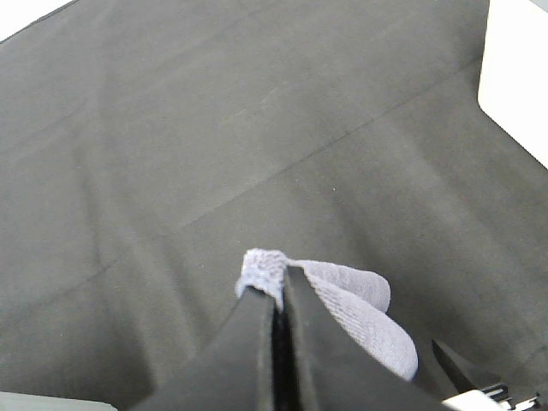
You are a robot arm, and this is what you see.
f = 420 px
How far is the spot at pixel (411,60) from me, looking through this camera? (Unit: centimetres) I'd say 58.3 centimetres.
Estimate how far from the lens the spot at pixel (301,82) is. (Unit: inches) Somewhere near 24.3 inches.
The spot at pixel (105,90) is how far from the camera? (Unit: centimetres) The depth is 71.8 centimetres.
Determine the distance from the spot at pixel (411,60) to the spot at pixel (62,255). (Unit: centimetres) Around 55.0 centimetres, point to point.
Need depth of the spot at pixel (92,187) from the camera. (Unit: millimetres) 630 millimetres.
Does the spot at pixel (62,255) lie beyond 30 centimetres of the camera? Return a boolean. true
